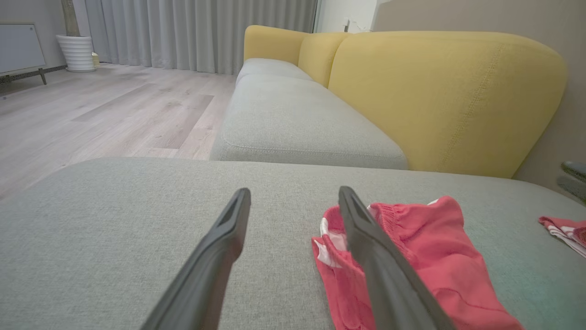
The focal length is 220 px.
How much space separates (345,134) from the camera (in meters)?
0.647

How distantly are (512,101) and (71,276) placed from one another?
2.755ft

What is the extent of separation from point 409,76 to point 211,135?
110.4 centimetres

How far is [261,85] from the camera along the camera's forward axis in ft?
3.419

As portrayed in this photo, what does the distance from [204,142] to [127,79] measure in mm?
1858

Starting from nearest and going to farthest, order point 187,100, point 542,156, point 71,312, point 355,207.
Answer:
point 355,207 < point 71,312 < point 542,156 < point 187,100

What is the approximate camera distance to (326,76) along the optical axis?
5.162ft

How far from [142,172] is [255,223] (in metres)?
0.216

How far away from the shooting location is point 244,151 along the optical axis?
546 millimetres

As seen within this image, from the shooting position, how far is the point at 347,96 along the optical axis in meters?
1.192

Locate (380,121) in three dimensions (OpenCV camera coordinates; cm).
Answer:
(34.1, -20.8, 87.0)

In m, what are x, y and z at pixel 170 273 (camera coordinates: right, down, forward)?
(-0.111, 0.089, 0.198)

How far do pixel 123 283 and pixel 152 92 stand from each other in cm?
236.4

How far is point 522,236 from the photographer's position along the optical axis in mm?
302

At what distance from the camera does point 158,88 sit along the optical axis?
2.195 meters

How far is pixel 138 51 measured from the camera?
3066 millimetres

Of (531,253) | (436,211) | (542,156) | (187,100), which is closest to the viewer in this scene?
(436,211)

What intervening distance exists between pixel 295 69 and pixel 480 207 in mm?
1988

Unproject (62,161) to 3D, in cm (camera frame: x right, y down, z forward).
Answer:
(-101.7, -5.9, 94.0)

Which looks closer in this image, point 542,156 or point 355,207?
point 355,207

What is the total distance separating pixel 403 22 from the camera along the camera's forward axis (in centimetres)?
127.2

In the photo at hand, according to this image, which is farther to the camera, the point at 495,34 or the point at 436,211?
the point at 495,34
